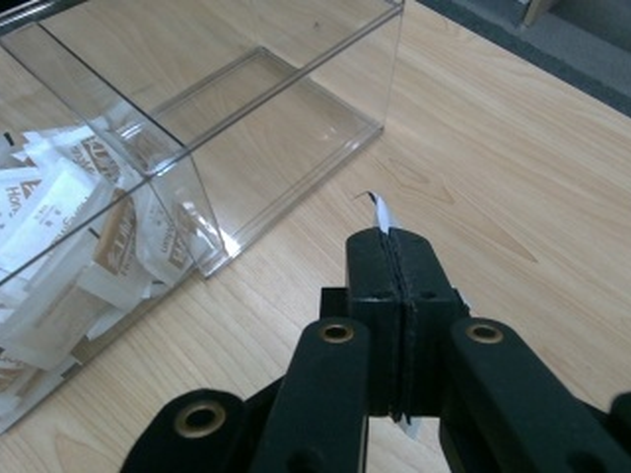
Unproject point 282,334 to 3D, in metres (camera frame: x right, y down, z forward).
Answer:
(-0.020, 0.061, 0.268)

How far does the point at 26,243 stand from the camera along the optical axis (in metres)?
0.236

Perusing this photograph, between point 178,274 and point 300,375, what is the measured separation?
0.745ft

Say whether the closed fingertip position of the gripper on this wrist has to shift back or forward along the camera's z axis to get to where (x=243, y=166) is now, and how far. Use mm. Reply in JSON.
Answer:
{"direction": "forward", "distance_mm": 130}

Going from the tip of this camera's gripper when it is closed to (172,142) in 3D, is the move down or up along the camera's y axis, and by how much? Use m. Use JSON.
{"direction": "up", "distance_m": 0.053}

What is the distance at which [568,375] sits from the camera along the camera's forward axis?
0.251 metres

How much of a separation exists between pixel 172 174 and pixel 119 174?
8.8 cm

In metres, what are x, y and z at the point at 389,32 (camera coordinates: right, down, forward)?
(0.047, -0.128, 0.265)

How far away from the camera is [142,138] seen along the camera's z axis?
214mm

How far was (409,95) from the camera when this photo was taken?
37.6 centimetres

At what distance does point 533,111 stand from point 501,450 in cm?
38.2

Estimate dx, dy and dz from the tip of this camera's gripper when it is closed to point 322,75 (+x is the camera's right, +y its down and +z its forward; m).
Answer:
(-0.013, -0.099, 0.129)

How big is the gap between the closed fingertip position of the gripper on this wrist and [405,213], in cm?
20.9

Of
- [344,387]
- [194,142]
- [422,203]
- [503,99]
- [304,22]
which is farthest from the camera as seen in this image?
[503,99]

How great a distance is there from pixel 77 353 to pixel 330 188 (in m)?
0.193

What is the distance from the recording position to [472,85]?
1.254ft

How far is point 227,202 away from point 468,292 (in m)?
0.166

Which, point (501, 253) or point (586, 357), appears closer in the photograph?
point (586, 357)

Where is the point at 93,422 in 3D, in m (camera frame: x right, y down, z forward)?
(-0.123, 0.104, 0.246)

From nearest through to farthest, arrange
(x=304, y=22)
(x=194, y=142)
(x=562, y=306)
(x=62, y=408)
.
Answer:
(x=194, y=142)
(x=62, y=408)
(x=562, y=306)
(x=304, y=22)

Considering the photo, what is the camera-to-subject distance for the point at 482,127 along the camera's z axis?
1.169 ft

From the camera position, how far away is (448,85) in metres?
0.382

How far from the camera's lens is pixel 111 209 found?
236mm

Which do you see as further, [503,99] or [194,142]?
[503,99]

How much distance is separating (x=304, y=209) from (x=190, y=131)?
122mm

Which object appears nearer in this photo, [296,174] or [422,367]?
[422,367]

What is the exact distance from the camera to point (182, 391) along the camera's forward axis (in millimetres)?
253
